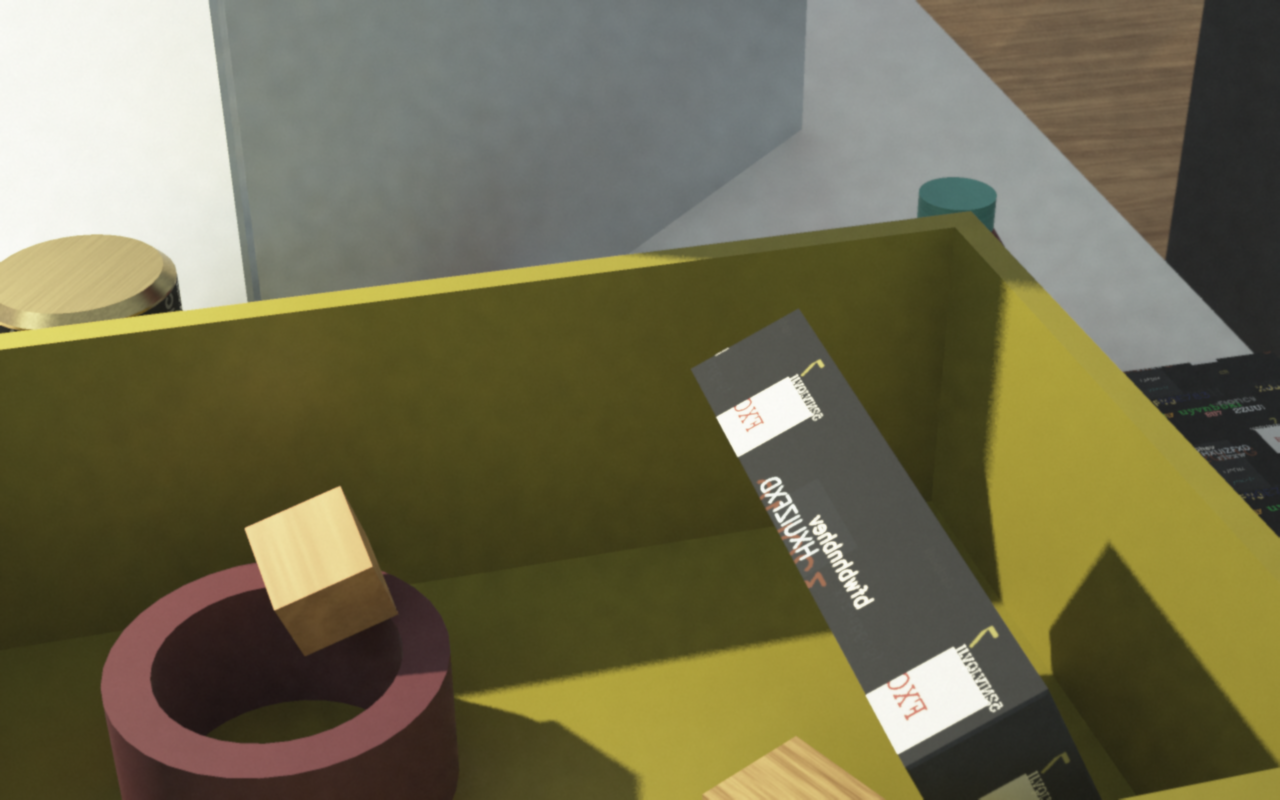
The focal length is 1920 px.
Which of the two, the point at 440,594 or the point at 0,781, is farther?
the point at 440,594

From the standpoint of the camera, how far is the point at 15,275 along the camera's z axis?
64.7cm

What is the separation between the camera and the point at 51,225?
74.4 cm

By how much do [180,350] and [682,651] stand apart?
197 millimetres

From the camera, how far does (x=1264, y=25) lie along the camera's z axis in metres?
1.27

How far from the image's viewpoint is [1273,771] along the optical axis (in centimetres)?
43.8

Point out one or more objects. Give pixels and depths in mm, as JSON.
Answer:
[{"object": "cube", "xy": [321, 571], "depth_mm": 577}]

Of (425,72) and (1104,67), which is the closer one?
(425,72)

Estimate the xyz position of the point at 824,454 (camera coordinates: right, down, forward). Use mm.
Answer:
(51, 15, 529)

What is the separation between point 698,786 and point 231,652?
0.514 ft

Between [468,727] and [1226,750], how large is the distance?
9.40 inches

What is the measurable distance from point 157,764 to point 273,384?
0.14 m

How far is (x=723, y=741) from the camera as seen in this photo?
622 mm

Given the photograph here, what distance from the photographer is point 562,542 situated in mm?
703

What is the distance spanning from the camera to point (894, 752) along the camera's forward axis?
2.024 feet

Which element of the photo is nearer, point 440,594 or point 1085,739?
point 1085,739

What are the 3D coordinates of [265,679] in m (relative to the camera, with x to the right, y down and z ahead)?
(-0.124, 0.092, 0.633)

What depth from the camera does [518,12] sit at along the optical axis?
0.79 m
